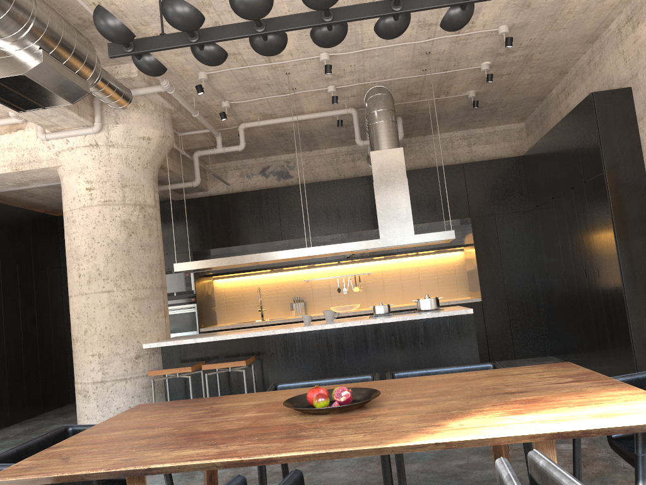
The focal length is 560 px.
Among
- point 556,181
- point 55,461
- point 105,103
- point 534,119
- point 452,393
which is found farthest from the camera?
point 534,119

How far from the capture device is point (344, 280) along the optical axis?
9.57 m

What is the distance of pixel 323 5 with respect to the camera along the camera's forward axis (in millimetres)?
2402

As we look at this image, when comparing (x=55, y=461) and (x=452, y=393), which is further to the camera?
(x=452, y=393)

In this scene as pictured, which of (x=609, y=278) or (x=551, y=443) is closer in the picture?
(x=551, y=443)

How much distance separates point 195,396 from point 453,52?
15.8 feet

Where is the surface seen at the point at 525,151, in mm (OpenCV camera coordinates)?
(3441, -1551, 9521)

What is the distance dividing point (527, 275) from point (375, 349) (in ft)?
12.0

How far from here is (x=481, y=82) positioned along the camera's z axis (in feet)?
24.2

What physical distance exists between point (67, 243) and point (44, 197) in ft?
8.36

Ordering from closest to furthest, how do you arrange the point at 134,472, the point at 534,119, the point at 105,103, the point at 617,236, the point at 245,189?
the point at 134,472
the point at 617,236
the point at 105,103
the point at 534,119
the point at 245,189

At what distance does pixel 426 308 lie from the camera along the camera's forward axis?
6089 mm

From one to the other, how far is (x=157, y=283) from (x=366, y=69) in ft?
11.4

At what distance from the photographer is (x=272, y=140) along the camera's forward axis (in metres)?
8.96

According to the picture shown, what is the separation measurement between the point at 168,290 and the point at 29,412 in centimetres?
254

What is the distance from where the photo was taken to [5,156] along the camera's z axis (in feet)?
20.8

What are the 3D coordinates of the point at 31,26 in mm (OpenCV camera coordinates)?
(-1974, -1465, 3793)

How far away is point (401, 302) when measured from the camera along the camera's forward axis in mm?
9495

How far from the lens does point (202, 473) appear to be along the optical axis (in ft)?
14.1

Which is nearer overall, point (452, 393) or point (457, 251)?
point (452, 393)

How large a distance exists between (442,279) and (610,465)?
19.7 feet

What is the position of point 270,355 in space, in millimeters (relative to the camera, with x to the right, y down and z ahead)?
(-545, 1186, 5860)

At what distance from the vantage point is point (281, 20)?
2.61 meters
